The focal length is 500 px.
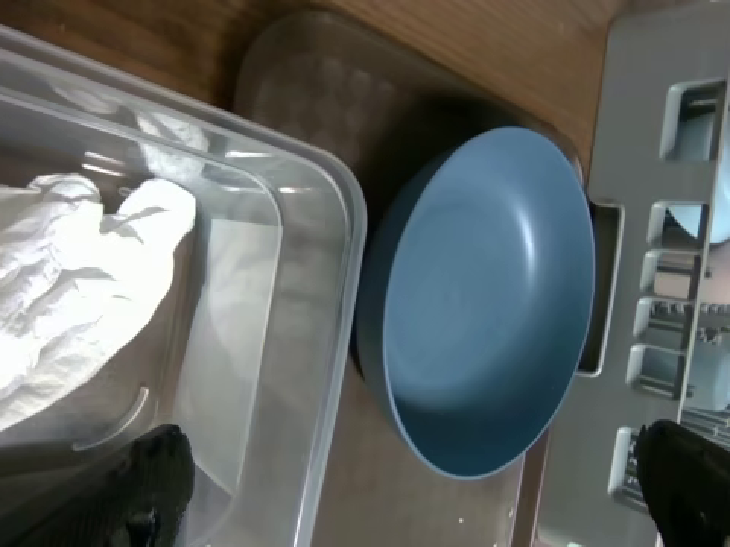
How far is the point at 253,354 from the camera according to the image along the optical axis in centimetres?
16.9

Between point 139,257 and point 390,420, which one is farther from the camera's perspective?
point 390,420

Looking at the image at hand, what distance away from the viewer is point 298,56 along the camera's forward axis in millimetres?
229

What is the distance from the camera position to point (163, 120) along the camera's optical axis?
117 mm

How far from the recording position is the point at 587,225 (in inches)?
12.84

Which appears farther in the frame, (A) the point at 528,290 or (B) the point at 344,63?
(A) the point at 528,290

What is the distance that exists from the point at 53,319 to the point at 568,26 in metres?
0.39

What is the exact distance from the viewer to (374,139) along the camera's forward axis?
0.27m

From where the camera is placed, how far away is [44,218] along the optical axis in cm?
15.3

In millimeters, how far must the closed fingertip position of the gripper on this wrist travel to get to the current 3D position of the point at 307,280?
71

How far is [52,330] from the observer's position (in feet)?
0.51

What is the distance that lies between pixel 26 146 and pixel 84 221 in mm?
32

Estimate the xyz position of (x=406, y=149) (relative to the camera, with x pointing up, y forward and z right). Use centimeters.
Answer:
(7.0, 28.0, 2.4)

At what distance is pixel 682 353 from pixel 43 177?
387 millimetres

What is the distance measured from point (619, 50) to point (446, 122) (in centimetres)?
19.8

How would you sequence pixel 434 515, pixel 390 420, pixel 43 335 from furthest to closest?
pixel 434 515 → pixel 390 420 → pixel 43 335

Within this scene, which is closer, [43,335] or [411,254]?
[43,335]

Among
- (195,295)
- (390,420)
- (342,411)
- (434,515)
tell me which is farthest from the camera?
(434,515)

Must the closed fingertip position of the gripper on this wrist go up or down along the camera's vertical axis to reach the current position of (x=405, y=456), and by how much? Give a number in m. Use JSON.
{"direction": "down", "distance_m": 0.082}

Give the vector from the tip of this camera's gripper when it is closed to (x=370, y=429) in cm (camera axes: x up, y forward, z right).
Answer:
(-5.7, 19.5, -0.4)

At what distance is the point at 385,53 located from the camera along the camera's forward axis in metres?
0.26

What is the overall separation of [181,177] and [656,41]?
36.7 cm

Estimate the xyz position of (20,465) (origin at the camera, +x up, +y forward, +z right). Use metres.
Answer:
(-0.068, 0.184, -0.120)

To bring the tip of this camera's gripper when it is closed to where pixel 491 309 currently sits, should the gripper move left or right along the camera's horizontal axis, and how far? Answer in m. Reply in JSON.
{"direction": "right", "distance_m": 0.082}

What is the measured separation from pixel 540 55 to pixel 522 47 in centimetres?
2.5

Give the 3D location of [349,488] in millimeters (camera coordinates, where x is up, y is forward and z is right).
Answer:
(-123, 284, -9)

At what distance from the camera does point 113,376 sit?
20.0 cm
